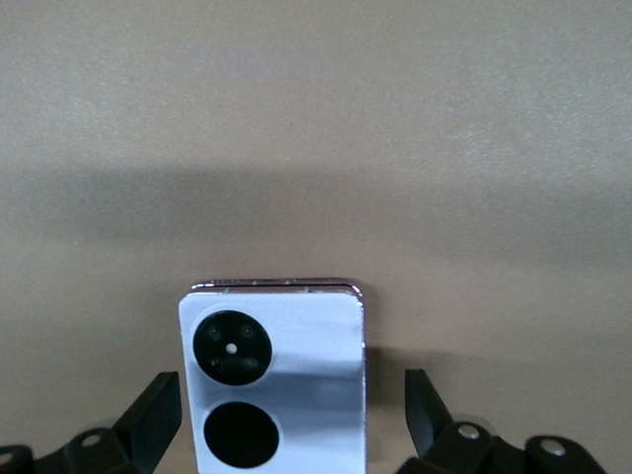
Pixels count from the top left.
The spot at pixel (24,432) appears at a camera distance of 188 millimetres.
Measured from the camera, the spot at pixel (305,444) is 153 millimetres away.
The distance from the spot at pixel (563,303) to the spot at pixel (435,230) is 59 millimetres.
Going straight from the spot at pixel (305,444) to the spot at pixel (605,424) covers 125 millimetres.
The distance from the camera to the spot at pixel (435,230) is 150 millimetres.
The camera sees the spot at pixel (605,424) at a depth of 158 millimetres.
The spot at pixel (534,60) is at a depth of 136 millimetres.
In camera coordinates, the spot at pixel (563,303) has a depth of 151 millimetres.
